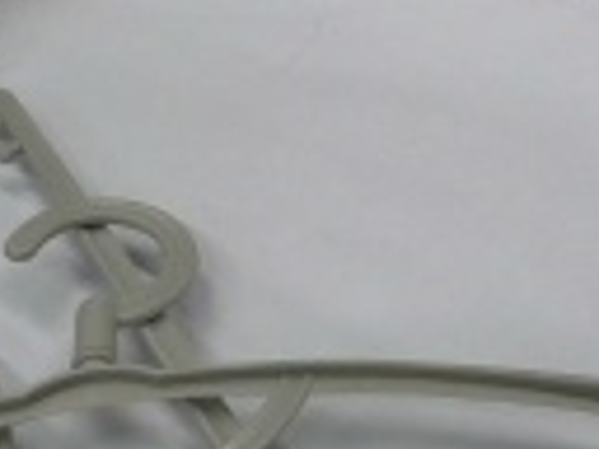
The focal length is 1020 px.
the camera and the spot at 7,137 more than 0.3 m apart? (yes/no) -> yes
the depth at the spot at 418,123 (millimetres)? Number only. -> 405
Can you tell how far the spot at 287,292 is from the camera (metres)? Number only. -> 0.340
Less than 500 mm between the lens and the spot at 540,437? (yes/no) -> yes
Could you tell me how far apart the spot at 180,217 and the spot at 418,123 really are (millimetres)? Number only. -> 103
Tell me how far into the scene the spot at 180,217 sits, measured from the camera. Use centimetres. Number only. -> 37.4
